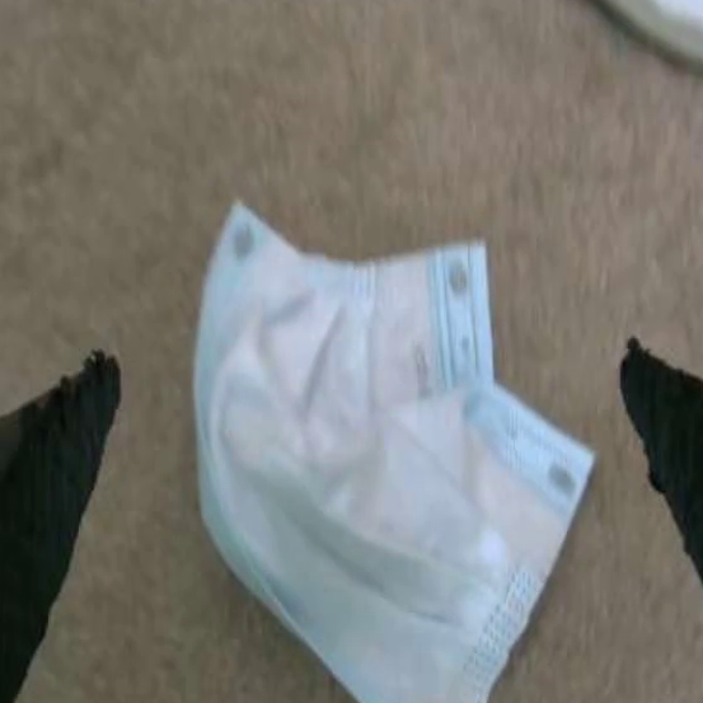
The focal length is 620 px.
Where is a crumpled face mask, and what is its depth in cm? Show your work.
Location: (374, 519)
Edge pixels: (195, 409), (562, 546)
Apparent span = √((562 − 195)² + (546 − 409)²) = 392 px
Actual span ≈ 11.1 cm
Distance from the camera = focal length × actual span ÷ apparent span = 620 × 11.1 ÷ 392 = 17.6 cm
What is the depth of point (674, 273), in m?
0.215
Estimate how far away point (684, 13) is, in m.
0.231
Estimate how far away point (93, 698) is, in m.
0.180
